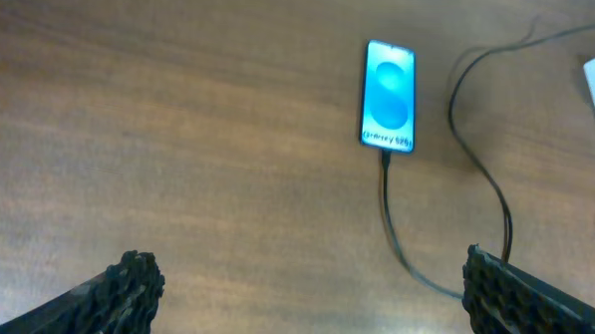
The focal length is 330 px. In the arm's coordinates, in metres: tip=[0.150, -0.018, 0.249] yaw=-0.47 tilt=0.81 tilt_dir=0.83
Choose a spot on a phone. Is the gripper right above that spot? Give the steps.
Phone: at (388, 121)
Going straight down, the gripper lands at: (244, 264)
Offset right in the picture ≈ 0.171 m
Offset up in the picture ≈ 0.179 m
Picture right, in the arm's axes = (cos(yaw), sin(yaw)) = (cos(-0.47), sin(-0.47)) = (0.892, -0.453)
Picture up, in the arm's axes = (-sin(yaw), cos(yaw)) = (0.453, 0.892)
Move = offset right * picture right + offset up * picture up = 0.171 * (0.892, -0.453) + 0.179 * (0.453, 0.892) = (0.234, 0.082) m
Goal = tip + move = (0.150, -0.018) + (0.234, 0.082) = (0.384, 0.064) m
Length of the move = sqrt(0.234^2 + 0.082^2) = 0.248 m
Lined up (within 0.02 m)? 0.248 >= 0.02, so no
